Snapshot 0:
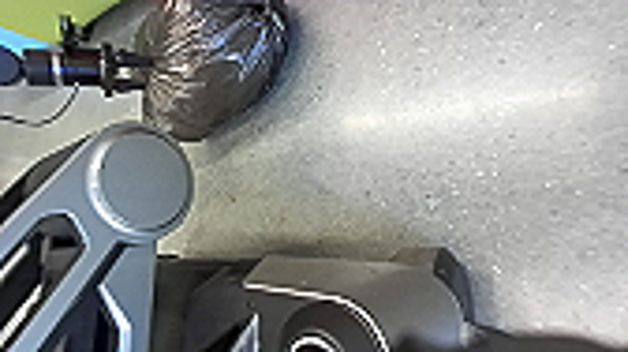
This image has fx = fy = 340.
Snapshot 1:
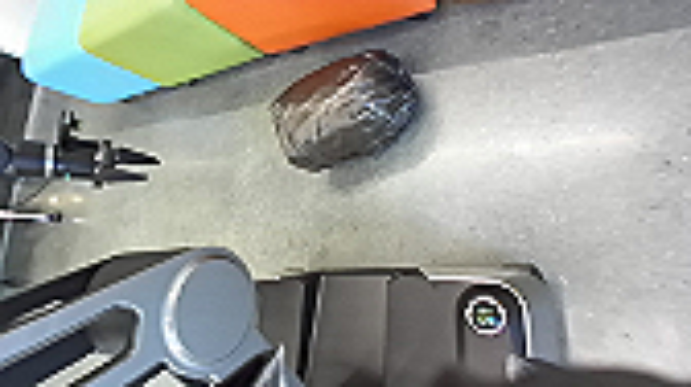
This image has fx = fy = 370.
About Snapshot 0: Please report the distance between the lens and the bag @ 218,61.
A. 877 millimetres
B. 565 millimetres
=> B
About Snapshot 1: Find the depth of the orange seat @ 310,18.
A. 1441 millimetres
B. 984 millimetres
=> B
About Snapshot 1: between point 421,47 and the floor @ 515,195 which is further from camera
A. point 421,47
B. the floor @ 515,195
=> A
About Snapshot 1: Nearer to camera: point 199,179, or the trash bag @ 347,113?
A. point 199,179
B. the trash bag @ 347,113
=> B
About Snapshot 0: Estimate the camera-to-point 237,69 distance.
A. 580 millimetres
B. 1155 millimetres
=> A
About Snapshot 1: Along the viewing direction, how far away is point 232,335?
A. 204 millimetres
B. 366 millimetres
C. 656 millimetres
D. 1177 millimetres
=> B
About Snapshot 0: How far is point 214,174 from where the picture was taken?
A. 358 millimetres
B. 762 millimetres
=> B
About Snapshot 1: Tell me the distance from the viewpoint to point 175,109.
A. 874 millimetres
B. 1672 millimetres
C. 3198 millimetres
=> B
